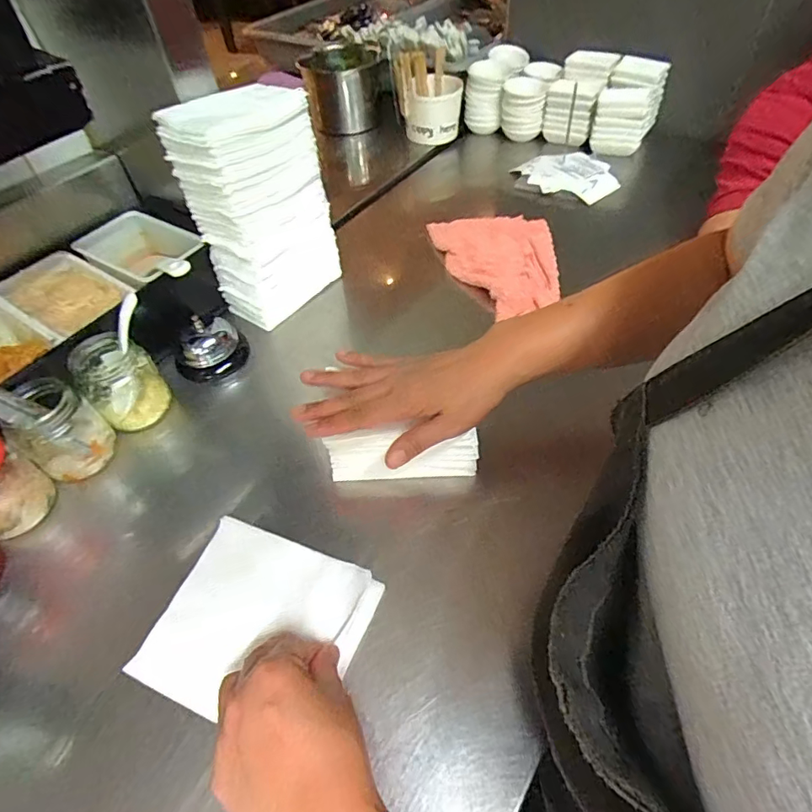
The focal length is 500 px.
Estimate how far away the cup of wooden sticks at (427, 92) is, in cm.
88.4
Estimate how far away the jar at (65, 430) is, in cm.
46.7
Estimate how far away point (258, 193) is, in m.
0.513
